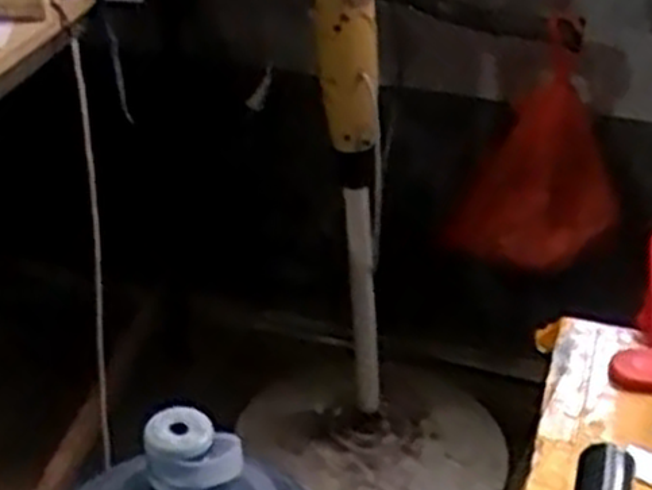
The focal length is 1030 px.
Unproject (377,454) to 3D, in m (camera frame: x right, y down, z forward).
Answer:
(0.070, 0.285, 1.405)

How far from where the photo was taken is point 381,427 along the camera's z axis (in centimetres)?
145.0

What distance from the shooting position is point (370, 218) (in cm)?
133.3

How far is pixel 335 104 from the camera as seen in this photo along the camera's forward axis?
125.1 cm

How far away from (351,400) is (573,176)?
447 mm

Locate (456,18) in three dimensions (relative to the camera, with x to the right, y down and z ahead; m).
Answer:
(0.184, -0.319, 1.455)

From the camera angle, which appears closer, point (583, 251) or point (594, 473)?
point (594, 473)

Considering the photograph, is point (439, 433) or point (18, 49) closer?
point (18, 49)

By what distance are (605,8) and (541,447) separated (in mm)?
1115

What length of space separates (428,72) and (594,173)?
0.917 ft

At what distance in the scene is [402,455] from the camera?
1.39 m

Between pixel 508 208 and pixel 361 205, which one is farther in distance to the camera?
pixel 508 208

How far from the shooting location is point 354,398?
4.934ft

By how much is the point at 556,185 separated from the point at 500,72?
180 mm

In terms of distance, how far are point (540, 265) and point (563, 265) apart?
0.03 meters

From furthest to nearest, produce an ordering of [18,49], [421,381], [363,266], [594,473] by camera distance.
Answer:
[421,381], [363,266], [18,49], [594,473]

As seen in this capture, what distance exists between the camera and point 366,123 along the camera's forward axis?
4.105ft

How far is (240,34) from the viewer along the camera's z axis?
4.811 ft

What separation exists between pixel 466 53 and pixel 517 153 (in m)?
0.16

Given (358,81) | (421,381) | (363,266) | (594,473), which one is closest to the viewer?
(594,473)

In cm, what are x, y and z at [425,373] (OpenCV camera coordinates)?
(16.0, 20.6, 165.5)

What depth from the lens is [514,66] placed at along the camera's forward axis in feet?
4.74

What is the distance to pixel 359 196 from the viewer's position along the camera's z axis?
4.316ft
